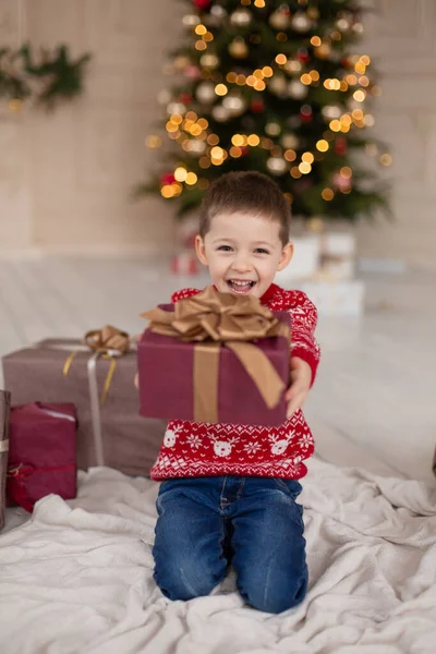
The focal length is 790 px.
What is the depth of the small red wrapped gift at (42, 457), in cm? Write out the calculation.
Endpoints: (32, 402), (32, 511)
Physical span ~ 23.8 cm
Span in pixels = 511 - 402 = 109 px
Distance = focal length * physical span / span in pixels = 790 * 23.8 / 109 = 172.5 cm
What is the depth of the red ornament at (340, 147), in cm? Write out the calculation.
Endpoints: (341, 136), (341, 155)
Physical span ~ 10.9 cm
Span in pixels = 155 - 136 = 19 px
Distance = focal length * physical span / span in pixels = 790 * 10.9 / 19 = 453.2 cm
